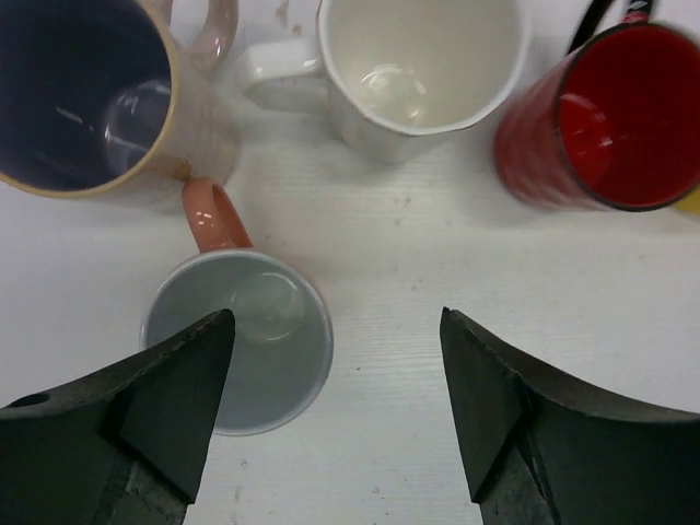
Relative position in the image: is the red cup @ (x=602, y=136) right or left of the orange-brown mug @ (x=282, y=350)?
Right
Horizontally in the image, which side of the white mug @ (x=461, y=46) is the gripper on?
Left
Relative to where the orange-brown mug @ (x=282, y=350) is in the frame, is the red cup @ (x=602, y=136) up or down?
Up
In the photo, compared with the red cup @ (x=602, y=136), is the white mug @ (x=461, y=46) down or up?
Up
